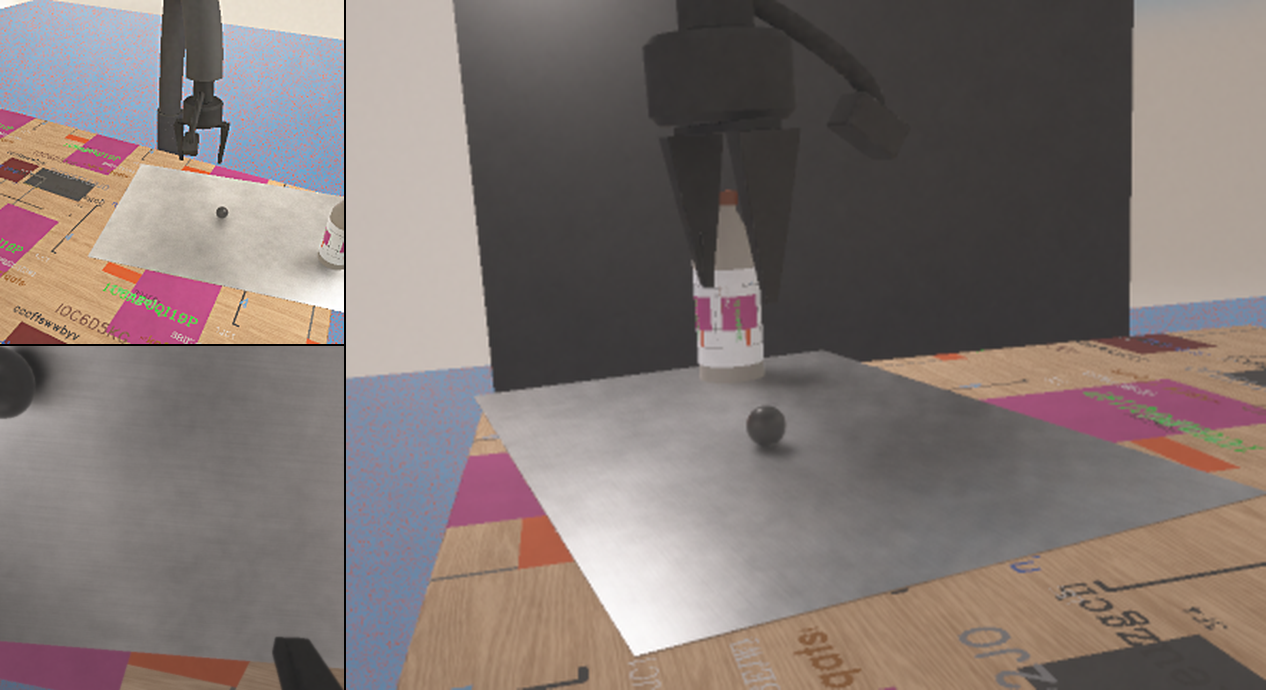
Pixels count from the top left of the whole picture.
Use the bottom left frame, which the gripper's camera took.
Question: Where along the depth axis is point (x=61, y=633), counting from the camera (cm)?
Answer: Looks like 26.7 centimeters.

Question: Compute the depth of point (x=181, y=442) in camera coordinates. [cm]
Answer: Around 20.8 centimeters.

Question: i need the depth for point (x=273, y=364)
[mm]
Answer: It's about 191 millimeters away.

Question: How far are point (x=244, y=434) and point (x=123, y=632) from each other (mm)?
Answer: Around 141 millimeters, point to point.

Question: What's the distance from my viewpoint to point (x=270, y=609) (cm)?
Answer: Point (x=270, y=609) sits about 25.2 centimeters away.

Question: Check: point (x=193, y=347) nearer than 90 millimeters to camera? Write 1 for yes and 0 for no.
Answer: 0

